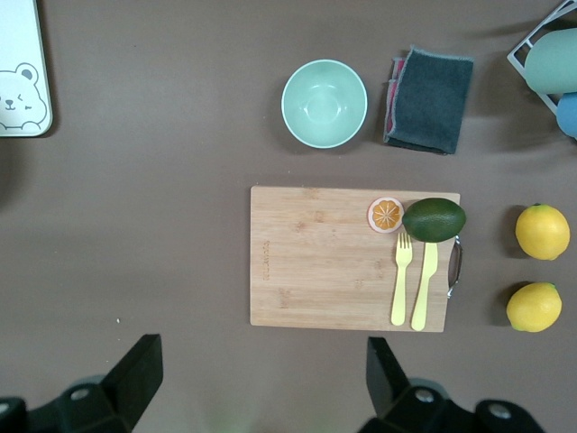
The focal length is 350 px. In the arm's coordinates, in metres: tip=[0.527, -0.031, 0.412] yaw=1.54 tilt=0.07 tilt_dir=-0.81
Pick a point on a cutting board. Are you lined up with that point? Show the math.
Cutting board: at (323, 270)
Spot straight below the gripper: (292, 214)
Error right in the picture: about 0.049 m
Error up in the picture: about -0.092 m
Picture right, in the arm's axes = (cos(yaw), sin(yaw)) = (cos(1.54), sin(1.54)) = (0.031, 1.000)
Picture up, in the arm's axes = (-sin(yaw), cos(yaw)) = (-1.000, 0.031)
Move = error right * picture right + error up * picture up = 0.049 * (0.031, 1.000) + (-0.092) * (-1.000, 0.031) = (0.094, 0.046) m
Target = tip + move = (0.527, -0.031) + (0.094, 0.046) = (0.621, 0.015) m
Distance to move = sqrt(0.094^2 + 0.046^2) = 0.105 m
Lined up (within 0.02 m)? 0.105 >= 0.02, so no
